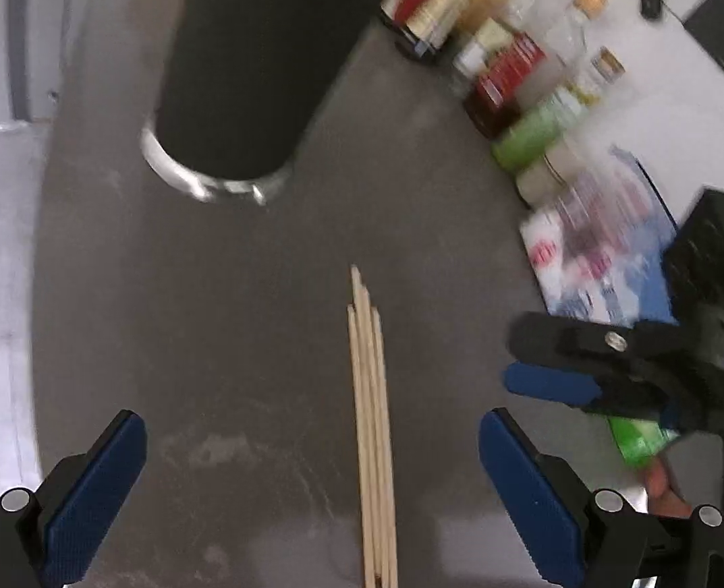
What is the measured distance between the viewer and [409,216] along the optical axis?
1.140 ft

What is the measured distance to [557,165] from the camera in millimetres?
422

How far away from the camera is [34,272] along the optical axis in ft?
0.57

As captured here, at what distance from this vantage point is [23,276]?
0.89 m

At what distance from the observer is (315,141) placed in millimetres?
333

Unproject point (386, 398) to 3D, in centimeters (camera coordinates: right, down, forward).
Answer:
(1.6, 6.4, 25.0)

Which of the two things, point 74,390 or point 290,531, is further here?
point 290,531

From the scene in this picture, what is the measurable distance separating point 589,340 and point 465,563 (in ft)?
0.61

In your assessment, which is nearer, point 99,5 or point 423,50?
point 99,5

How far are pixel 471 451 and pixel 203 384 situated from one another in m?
0.18

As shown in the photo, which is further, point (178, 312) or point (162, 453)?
point (178, 312)

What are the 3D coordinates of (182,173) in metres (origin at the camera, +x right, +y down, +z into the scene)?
(-0.114, -0.078, 0.242)

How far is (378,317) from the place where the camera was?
276mm

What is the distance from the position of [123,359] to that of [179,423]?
1.72 inches

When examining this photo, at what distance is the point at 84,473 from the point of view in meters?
0.07

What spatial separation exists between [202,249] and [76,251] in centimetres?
7.6

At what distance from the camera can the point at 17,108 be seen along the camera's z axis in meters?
0.96

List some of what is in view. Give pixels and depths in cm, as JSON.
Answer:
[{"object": "black holder", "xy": [256, 70], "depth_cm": 18.5}, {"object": "grey counter", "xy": [206, 319], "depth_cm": 21.8}]
